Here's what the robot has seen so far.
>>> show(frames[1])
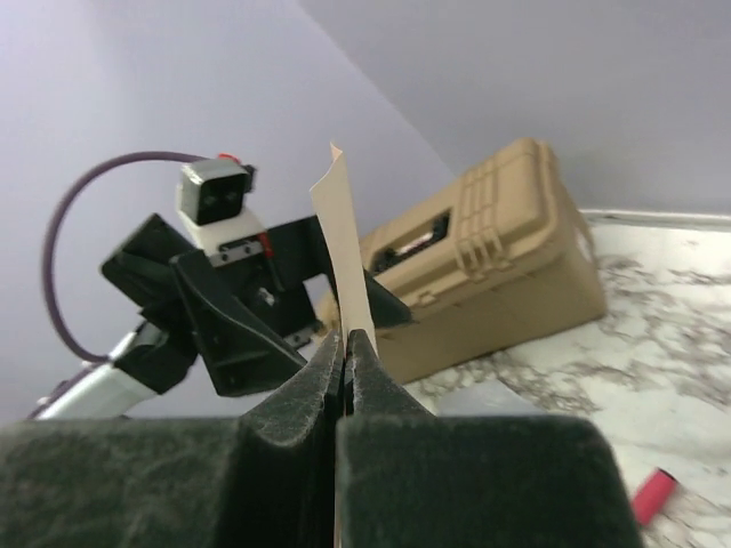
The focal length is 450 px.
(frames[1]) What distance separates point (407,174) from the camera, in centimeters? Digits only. 101.0
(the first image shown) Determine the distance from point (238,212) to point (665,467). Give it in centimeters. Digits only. 48.6
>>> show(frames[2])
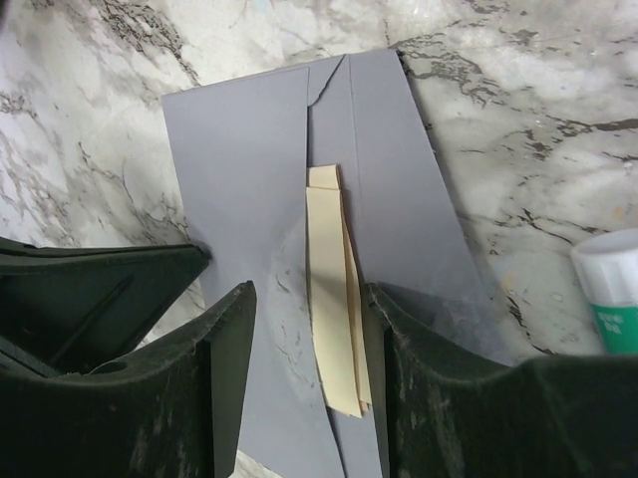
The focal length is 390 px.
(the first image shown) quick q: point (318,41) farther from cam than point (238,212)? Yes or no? Yes.
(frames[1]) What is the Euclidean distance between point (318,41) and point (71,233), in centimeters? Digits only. 59.0
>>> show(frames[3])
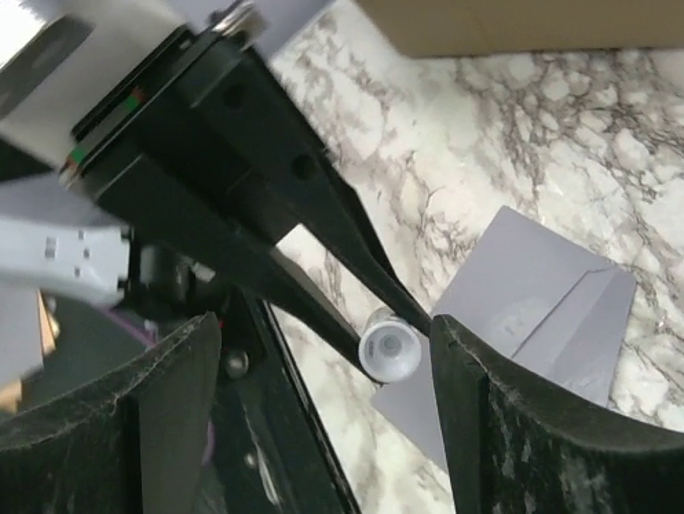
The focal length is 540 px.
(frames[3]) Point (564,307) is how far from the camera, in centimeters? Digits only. 44.1
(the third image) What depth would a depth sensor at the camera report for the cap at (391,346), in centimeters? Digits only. 17.1
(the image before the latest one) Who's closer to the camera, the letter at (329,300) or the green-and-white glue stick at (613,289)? green-and-white glue stick
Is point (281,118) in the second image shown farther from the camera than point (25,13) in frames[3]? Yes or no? Yes.
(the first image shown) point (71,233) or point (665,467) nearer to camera point (665,467)
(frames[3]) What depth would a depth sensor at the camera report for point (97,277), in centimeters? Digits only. 47.7
